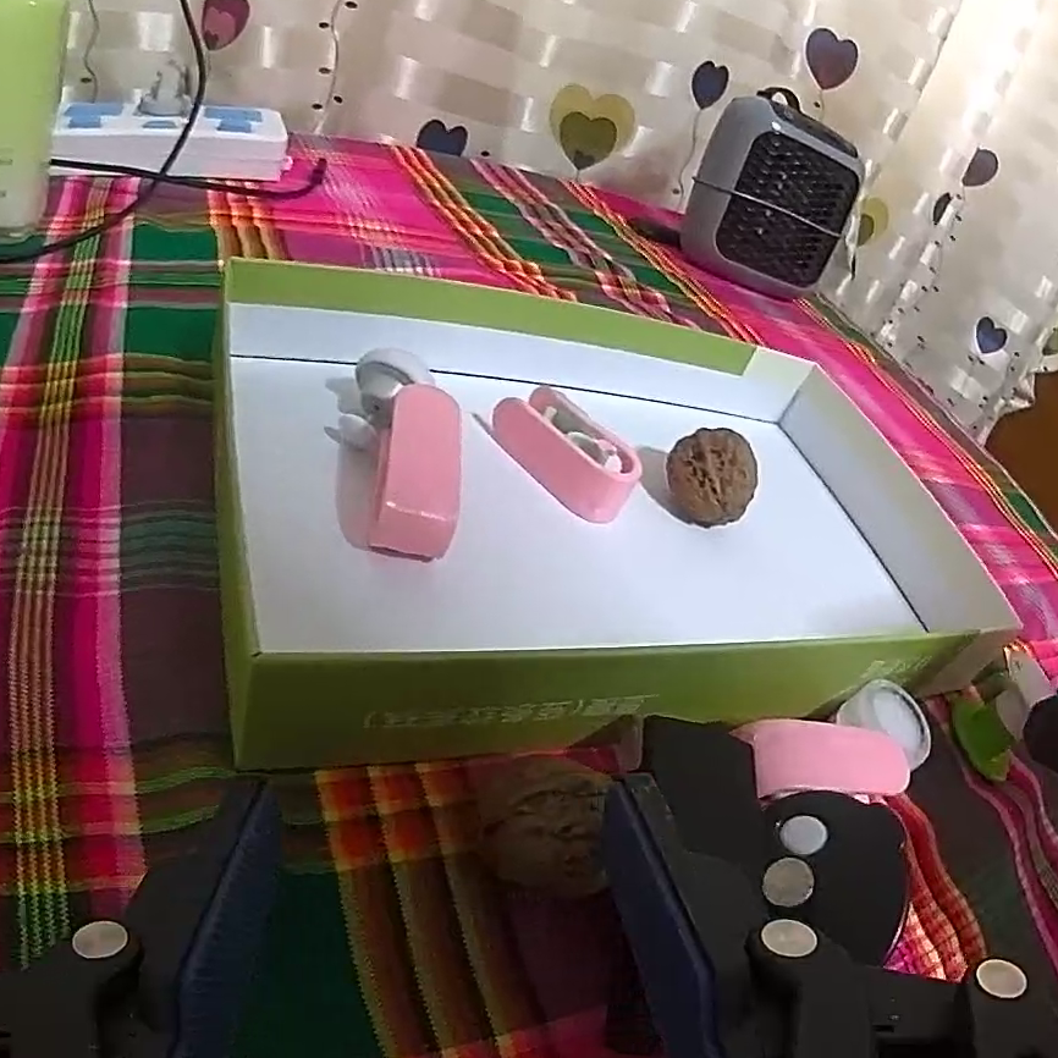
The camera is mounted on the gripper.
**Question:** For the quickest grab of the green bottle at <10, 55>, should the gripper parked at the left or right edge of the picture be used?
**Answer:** left

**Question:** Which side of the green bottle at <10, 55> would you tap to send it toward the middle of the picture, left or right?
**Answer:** left

